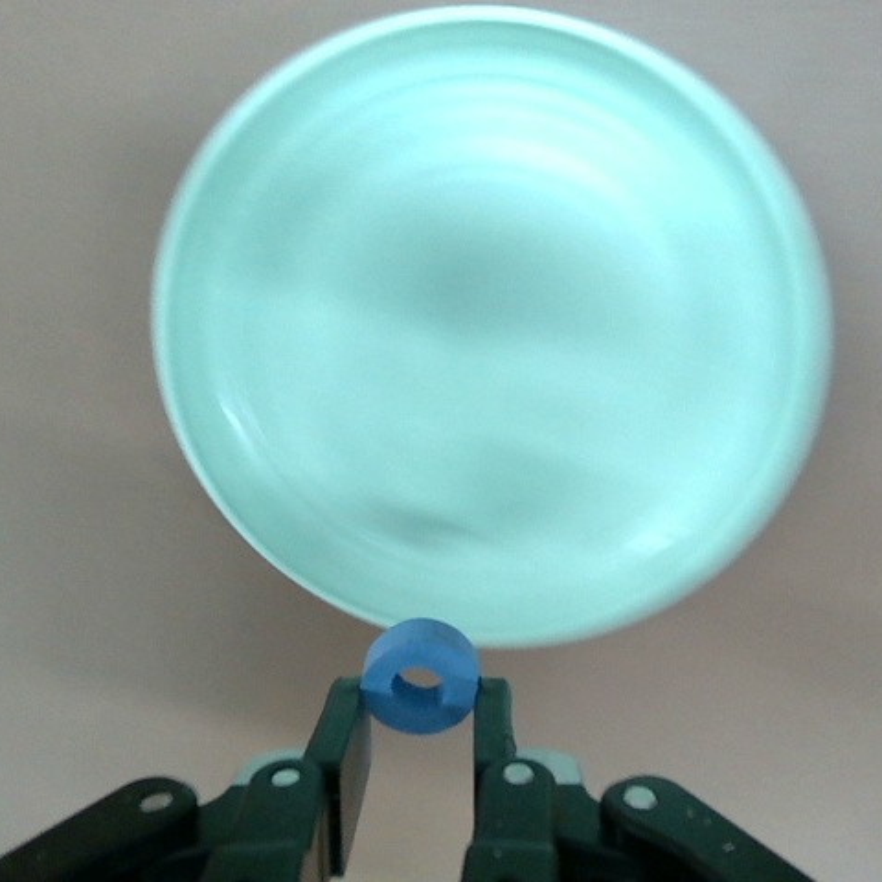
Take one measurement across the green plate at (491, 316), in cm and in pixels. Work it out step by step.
Physical size ≈ 19.6 cm
Opposite edges: (159, 257), (824, 390)
Apparent size = √((824 − 159)² + (390 − 257)²) = 678 px
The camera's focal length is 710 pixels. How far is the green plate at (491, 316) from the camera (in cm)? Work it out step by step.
Distance = focal length × physical size ÷ apparent size = 710 × 19.6 ÷ 678 = 20.5 cm
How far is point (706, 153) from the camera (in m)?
0.192
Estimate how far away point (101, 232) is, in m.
0.229
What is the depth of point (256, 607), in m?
0.289
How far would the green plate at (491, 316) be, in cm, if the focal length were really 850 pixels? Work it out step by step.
Distance = focal length × physical size ÷ apparent size = 850 × 19.6 ÷ 678 = 24.6 cm
